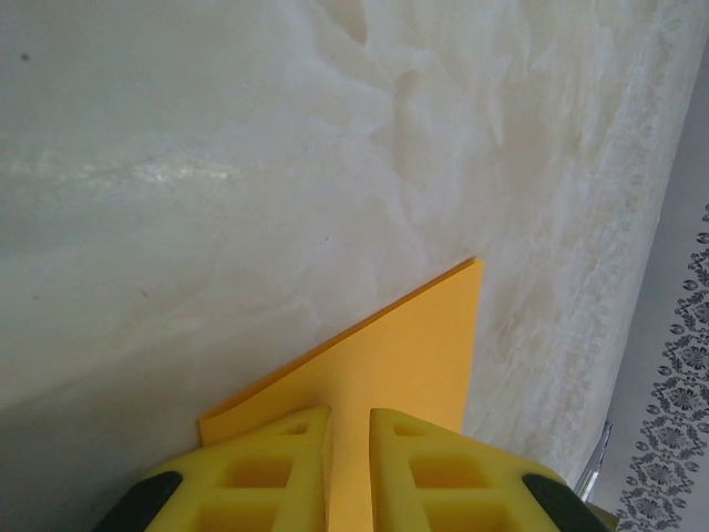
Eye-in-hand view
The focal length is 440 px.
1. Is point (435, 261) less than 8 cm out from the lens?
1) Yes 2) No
2
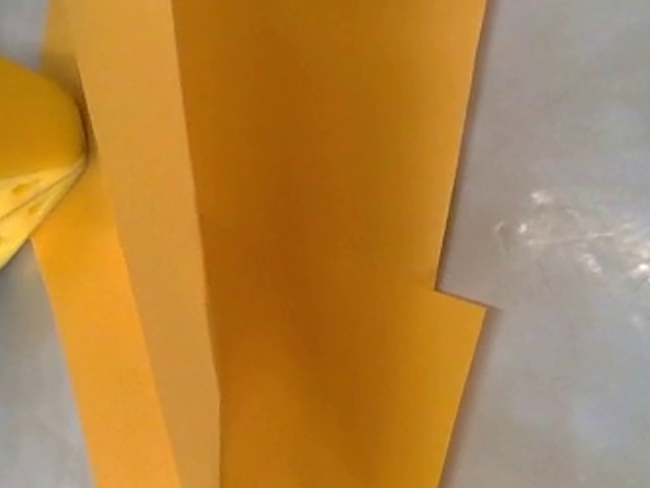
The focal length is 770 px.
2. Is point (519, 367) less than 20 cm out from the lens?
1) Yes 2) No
1
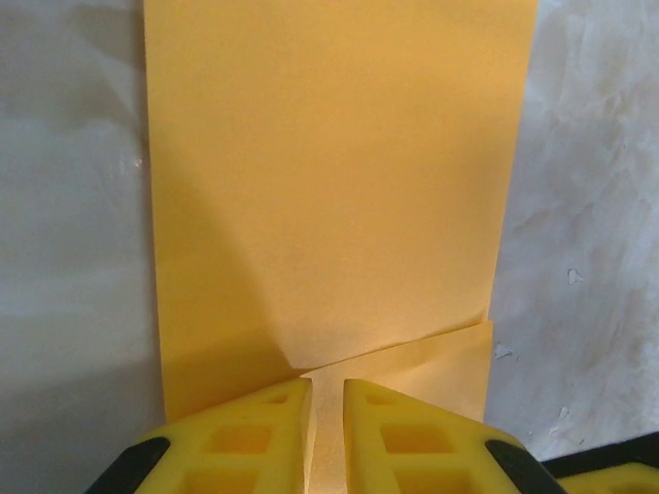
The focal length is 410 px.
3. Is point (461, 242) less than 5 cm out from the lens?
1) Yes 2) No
2
